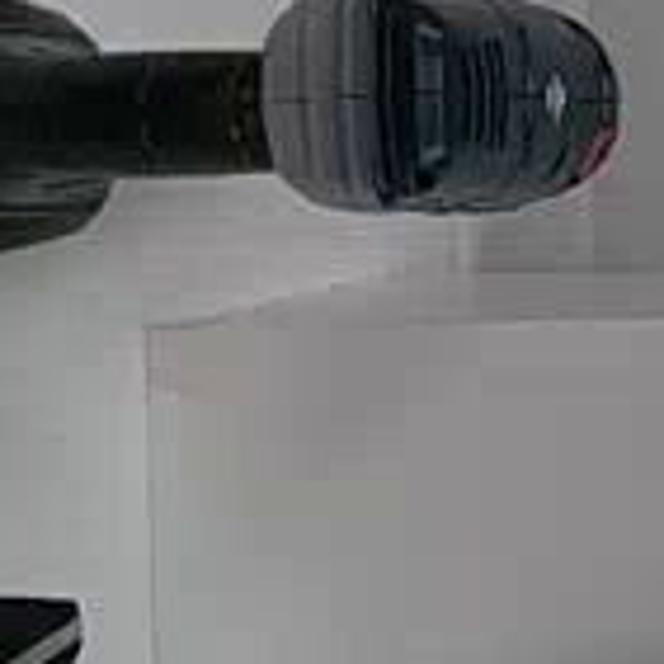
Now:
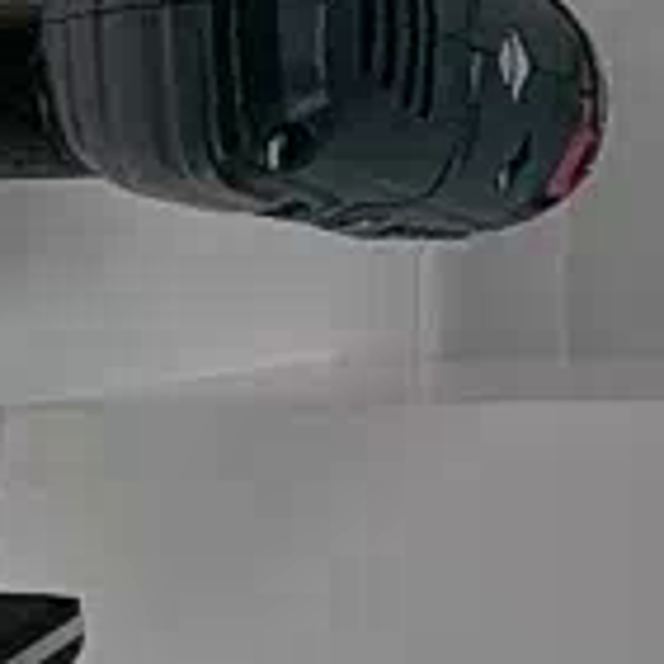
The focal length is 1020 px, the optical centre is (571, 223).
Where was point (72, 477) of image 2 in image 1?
[207, 383]
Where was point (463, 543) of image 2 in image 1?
[516, 431]
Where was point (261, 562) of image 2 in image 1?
[358, 447]
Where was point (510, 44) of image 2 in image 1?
[553, 84]
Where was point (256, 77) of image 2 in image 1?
[403, 141]
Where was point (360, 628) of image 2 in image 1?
[437, 496]
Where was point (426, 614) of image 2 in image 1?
[488, 485]
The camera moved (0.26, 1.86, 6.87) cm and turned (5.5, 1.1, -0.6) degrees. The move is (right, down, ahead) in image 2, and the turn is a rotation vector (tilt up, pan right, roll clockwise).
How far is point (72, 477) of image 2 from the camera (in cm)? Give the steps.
Match in image 1: (207, 383)
Lens distortion: small
Without the rotation = (207, 383) rotated by (-5.5, -1.1, 0.6) degrees = (175, 483)
Shift in x = 175 - 72 = 103 px
Pixels from centre = 175 - 571 = -396 px
Depth = (focal length · move right - pixels from centre · move ahead) / shift = (1020 · 0.26 - (-396) · 6.87) / 103 = (265.2 - (-2720.52)) / 103 = 2985.72 / 103 = 29.0 cm
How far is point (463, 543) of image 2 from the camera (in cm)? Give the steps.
Match in image 1: (516, 431)
Lens distortion: small
Without the rotation = (516, 431) rotated by (-5.5, -1.1, 0.6) degrees = (492, 535)
Shift in x = 492 - 463 = 29 px
Pixels from centre = 492 - 571 = -79 px
Depth = (focal length · move right - pixels from centre · move ahead) / shift = (1020 · 0.26 - (-79) · 6.87) / 29 = (265.2 - (-542.73)) / 29 = 807.93 / 29 = 27.9 cm
